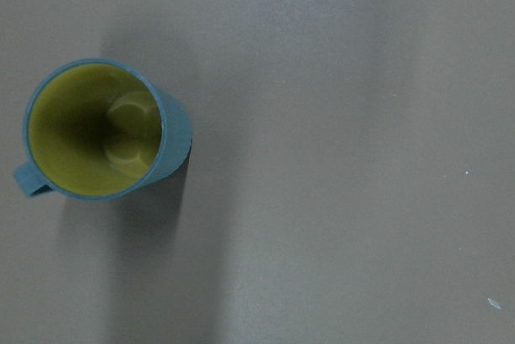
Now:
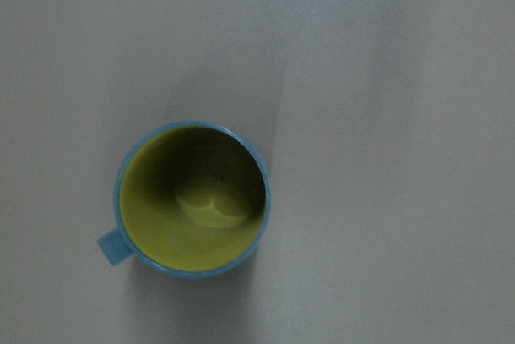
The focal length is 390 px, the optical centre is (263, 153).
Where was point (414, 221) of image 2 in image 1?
[327, 173]
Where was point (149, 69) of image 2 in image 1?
[81, 33]
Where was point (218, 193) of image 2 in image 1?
[145, 147]
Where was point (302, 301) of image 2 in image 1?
[225, 248]
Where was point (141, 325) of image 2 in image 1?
[73, 274]
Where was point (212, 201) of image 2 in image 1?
[138, 154]
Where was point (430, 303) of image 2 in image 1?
[344, 249]
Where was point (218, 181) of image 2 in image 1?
[145, 136]
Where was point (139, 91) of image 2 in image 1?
[72, 53]
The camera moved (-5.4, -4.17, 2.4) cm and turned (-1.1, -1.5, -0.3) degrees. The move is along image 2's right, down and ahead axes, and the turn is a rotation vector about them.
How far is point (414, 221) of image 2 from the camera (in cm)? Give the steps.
In image 1: (327, 173)
Lens distortion: small
With the camera's turn undone = (327, 173) rotated by (1.1, 1.5, 0.3) degrees = (337, 166)
Disparity in x = 337 − 414 = -77 px
Pixels from centre = 337 − 263 = 74 px
Depth = (focal length × move right − pixels from centre × move ahead) ÷ disparity = (390 × (-5.4) − 74 × 2.4) ÷ (-77) = (-2106 − 177.6) ÷ (-77) = -2283.6 ÷ (-77) = 29.7 cm
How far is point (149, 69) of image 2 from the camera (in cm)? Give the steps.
In image 1: (81, 33)
Lens distortion: small
With the camera's turn undone = (81, 33) rotated by (1.1, 1.5, 0.3) degrees = (93, 25)
Disparity in x = 93 − 149 = -56 px
Pixels from centre = 93 − 263 = -170 px
Depth = (focal length × move right − pixels from centre × move ahead) ÷ disparity = (390 × (-5.4) − (-170) × 2.4) ÷ (-56) = (-2106 − (-408)) ÷ (-56) = -1698 ÷ (-56) = 30.3 cm
